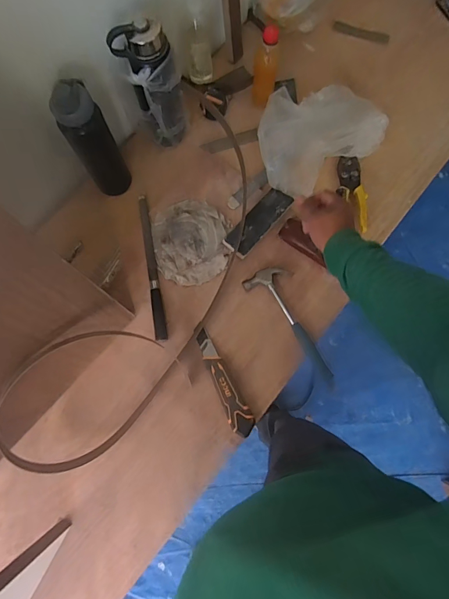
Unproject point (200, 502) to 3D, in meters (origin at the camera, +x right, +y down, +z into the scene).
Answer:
(-0.082, 0.710, 1.252)

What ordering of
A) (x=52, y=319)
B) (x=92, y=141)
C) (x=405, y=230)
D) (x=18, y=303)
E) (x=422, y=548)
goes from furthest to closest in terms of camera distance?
(x=405, y=230) → (x=92, y=141) → (x=52, y=319) → (x=18, y=303) → (x=422, y=548)

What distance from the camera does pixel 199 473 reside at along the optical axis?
66.9 centimetres

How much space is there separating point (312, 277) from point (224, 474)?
861mm

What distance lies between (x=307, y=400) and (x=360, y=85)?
0.987 meters

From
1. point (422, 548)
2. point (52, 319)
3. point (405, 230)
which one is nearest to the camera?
point (422, 548)

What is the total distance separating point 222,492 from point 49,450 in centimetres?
75.1

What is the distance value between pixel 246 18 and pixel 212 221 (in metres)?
0.558

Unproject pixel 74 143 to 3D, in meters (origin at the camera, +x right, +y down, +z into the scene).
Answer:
(-0.273, -0.283, 0.650)

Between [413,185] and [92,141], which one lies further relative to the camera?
[413,185]

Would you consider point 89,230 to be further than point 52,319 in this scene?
Yes

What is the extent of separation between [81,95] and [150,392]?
0.537 m

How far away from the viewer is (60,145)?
0.668 meters

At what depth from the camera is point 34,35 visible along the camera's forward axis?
1.863 feet

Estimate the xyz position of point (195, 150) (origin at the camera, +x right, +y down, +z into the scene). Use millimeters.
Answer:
(-68, -349, 841)

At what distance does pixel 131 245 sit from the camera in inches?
30.17

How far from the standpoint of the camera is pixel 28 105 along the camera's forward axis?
595mm

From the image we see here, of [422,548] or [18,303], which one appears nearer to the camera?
[422,548]

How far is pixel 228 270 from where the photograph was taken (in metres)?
0.753

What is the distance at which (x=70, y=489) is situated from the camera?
0.674m

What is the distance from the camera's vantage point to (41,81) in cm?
60.0

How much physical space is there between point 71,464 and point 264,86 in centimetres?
87.4

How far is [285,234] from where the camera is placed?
0.767m
